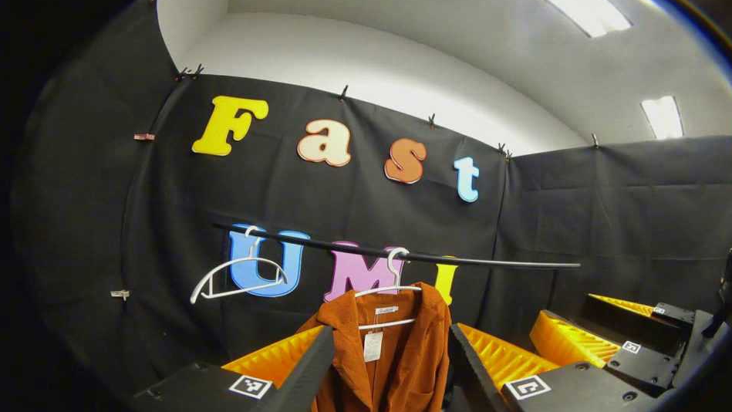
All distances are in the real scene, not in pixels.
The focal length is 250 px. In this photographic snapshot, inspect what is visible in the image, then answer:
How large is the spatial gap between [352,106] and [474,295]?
3.999ft

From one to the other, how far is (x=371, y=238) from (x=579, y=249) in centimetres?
96.1

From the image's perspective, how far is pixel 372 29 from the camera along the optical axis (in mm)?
1579

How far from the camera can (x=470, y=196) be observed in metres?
1.15

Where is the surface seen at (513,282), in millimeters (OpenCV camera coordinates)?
(749, 448, 1046)

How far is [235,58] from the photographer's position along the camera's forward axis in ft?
3.94

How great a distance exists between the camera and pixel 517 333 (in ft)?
3.00

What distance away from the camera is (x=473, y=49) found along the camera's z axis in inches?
63.83

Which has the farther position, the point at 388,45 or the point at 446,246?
the point at 388,45

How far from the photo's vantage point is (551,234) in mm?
883

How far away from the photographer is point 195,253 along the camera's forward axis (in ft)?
2.57

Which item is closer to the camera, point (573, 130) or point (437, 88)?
point (437, 88)

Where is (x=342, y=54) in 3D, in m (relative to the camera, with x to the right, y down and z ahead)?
(-0.201, -1.218, 1.440)

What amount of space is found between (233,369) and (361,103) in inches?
46.97

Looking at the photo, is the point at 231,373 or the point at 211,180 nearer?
the point at 231,373

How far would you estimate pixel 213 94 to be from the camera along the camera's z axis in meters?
0.87

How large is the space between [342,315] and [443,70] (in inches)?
82.23
